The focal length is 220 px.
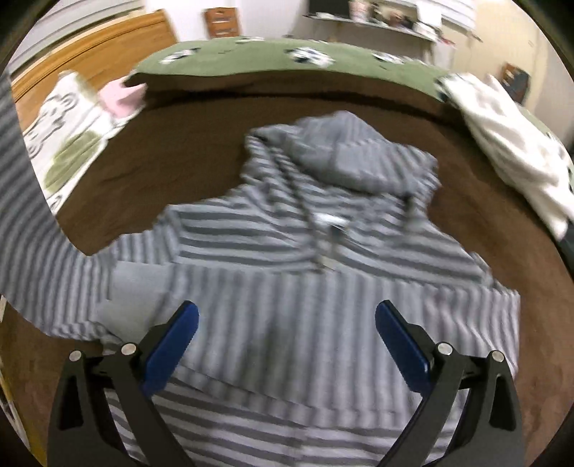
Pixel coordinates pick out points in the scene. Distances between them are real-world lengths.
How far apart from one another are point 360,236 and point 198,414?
0.785ft

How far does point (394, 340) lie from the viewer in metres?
0.084

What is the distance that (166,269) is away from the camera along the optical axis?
221 millimetres

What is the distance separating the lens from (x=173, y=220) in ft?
0.826

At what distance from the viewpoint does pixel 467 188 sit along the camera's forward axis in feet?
0.908

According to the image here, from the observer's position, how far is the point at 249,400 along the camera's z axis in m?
0.142

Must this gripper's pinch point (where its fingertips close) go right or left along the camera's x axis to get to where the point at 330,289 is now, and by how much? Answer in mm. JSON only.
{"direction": "right", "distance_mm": 40}

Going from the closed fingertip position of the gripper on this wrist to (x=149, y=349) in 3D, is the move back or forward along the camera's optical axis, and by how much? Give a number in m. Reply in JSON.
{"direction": "back", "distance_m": 0.066}

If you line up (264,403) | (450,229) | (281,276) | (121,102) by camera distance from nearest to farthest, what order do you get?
(264,403) → (281,276) → (450,229) → (121,102)

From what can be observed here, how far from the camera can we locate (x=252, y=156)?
0.979 feet

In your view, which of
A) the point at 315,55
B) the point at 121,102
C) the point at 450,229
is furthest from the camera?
the point at 121,102

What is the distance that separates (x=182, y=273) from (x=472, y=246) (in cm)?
36.4

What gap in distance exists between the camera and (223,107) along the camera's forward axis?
471mm

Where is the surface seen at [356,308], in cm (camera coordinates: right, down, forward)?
(6.4, 6.3, 18.4)

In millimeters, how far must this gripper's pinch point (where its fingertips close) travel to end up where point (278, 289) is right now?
72

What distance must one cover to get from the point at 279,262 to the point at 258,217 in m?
0.059

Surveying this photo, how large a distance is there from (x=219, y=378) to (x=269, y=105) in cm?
52.6

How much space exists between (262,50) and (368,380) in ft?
2.311

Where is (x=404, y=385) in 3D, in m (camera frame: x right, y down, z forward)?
(0.103, 0.127, 0.138)

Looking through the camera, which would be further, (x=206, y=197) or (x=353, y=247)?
(x=206, y=197)

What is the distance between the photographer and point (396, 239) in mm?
219

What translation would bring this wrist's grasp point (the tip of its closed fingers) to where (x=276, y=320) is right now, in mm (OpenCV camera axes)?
(-9, 35, 54)

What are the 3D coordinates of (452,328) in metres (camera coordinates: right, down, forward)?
(0.169, 0.090, 0.161)

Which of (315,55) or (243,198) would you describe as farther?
(315,55)

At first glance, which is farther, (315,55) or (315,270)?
(315,55)

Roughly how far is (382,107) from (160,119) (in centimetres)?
59.7

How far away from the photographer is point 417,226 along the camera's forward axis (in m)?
0.211
